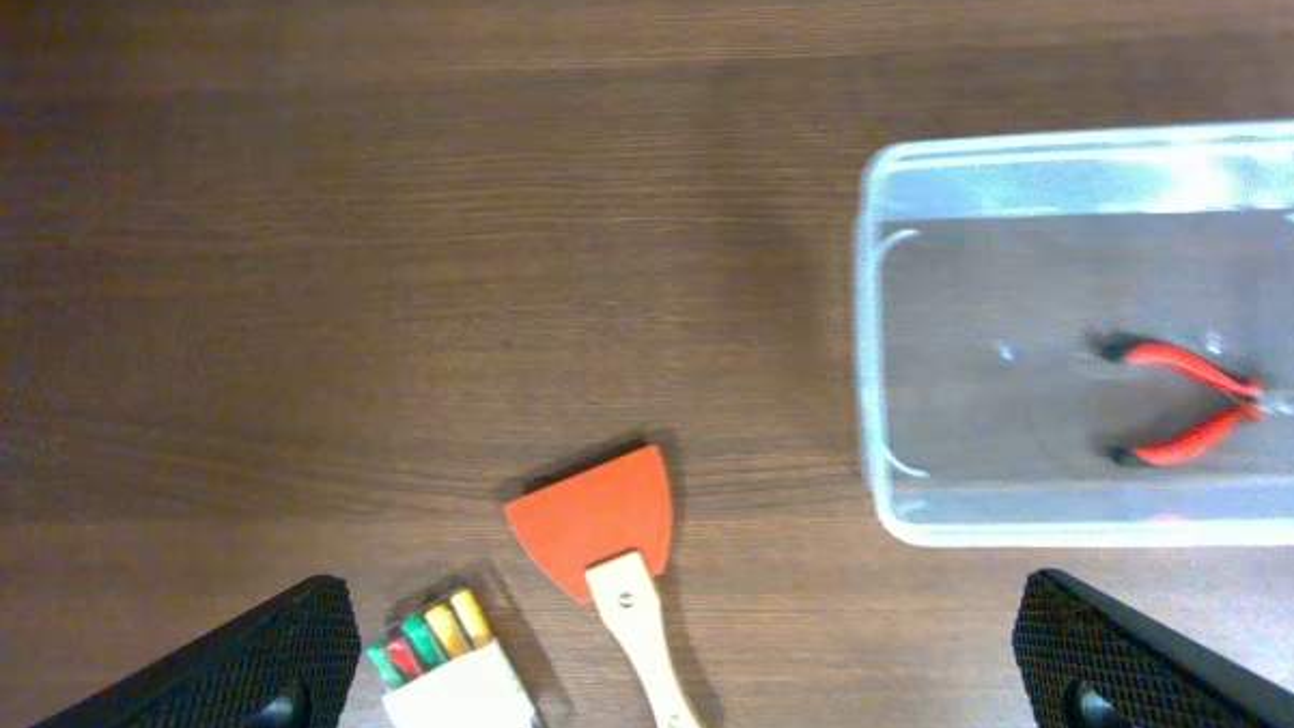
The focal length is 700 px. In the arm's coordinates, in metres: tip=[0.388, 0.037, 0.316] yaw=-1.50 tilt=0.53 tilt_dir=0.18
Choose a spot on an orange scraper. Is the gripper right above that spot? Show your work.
Orange scraper: at (591, 524)
Spot straight below the gripper: (724, 458)
Offset right in the picture: about -0.078 m
Offset up in the picture: about -0.039 m
Picture right, in the arm's axes = (cos(yaw), sin(yaw)) = (cos(-1.50), sin(-1.50)) = (0.071, -0.997)
Picture up, in the arm's axes = (-sin(yaw), cos(yaw)) = (0.997, 0.071)
Move = offset right * picture right + offset up * picture up = -0.078 * (0.071, -0.997) + (-0.039) * (0.997, 0.071) = (-0.044, 0.075) m
New position = tip + move = (0.388, 0.037) + (-0.044, 0.075) = (0.344, 0.112) m
Distance to move = sqrt((-0.044)^2 + 0.075^2) = 0.087 m
Lined up (within 0.02 m)? 0.087 >= 0.02, so no
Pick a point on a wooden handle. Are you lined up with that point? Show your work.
Wooden handle: at (619, 578)
Spot straight below the gripper: (724, 458)
Offset right in the picture: about -0.060 m
Offset up in the picture: about -0.068 m
Picture right, in the arm's axes = (cos(yaw), sin(yaw)) = (cos(-1.50), sin(-1.50)) = (0.071, -0.997)
Picture up, in the arm's axes = (-sin(yaw), cos(yaw)) = (0.997, 0.071)
Move = offset right * picture right + offset up * picture up = -0.060 * (0.071, -0.997) + (-0.068) * (0.997, 0.071) = (-0.072, 0.055) m
New position = tip + move = (0.388, 0.037) + (-0.072, 0.055) = (0.316, 0.092) m
Distance to move = sqrt((-0.072)^2 + 0.055^2) = 0.091 m
Lined up (within 0.02 m)? 0.091 >= 0.02, so no
